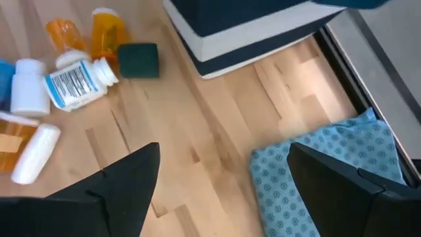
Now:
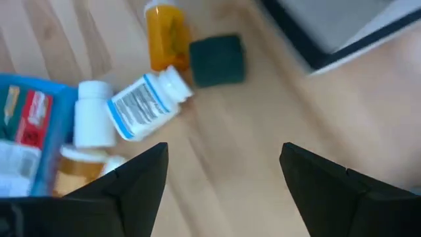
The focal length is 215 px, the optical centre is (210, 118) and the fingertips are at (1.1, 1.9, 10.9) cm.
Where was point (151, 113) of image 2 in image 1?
[83, 89]
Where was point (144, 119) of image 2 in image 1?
[76, 93]
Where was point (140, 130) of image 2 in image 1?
[72, 102]
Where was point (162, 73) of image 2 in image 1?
[96, 61]
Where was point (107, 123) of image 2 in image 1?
[43, 93]
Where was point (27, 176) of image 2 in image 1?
out of view
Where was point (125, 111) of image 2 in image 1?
[60, 86]
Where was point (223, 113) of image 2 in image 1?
[141, 98]
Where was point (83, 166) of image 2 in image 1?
[17, 127]
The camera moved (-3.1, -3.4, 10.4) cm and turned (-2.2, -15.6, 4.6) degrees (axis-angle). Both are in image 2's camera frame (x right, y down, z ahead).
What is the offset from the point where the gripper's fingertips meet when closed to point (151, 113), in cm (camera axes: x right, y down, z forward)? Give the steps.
Match in image 1: (83, 89)
Lens distortion: small
With the camera's turn undone = (83, 89) rotated by (2.2, 15.6, -4.6) degrees = (150, 91)
Shift in y = 91 − 113 = -22 px
Pixels from centre = 91 − 118 = -27 px
Depth = (focal length × move down − pixels from centre × move ahead) ÷ shift = (215 × (-3.4) − (-27) × 10.4) ÷ (-22) = (-731 − (-280.8)) ÷ (-22) = -450.2 ÷ (-22) = 20.5 cm
Right of the camera = (x − centre x) × depth ÷ focal length = (151 − 210) × 20.5 ÷ 215 = -5.6 cm
Down from the camera = (y − centre y) × depth ÷ focal length = (113 − 118) × 20.5 ÷ 215 = -0.5 cm
From the fingertips = (right, down, depth) − fingertips = (-5.6, -0.5, 20.5) − (1.1, 1.9, 10.9) = (-6.7, -2.4, 9.6) cm
Between the fingers? no
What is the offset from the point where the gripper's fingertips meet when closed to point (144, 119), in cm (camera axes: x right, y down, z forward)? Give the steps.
Match in image 1: (76, 93)
Lens distortion: small
With the camera's turn undone = (76, 93) rotated by (2.2, 15.6, -4.6) degrees = (145, 95)
Shift in y = 95 − 119 = -24 px
Pixels from centre = 95 − 118 = -23 px
Depth = (focal length × move down − pixels from centre × move ahead) ÷ shift = (215 × (-3.4) − (-23) × 10.4) ÷ (-24) = (-731 − (-239.2)) ÷ (-24) = -491.8 ÷ (-24) = 20.5 cm
Right of the camera = (x − centre x) × depth ÷ focal length = (144 − 210) × 20.5 ÷ 215 = -6.3 cm
Down from the camera = (y − centre y) × depth ÷ focal length = (119 − 118) × 20.5 ÷ 215 = 0.1 cm
From the fingertips = (right, down, depth) − fingertips = (-6.3, 0.1, 20.5) − (1.1, 1.9, 10.9) = (-7.4, -1.8, 9.6) cm
Between the fingers? no
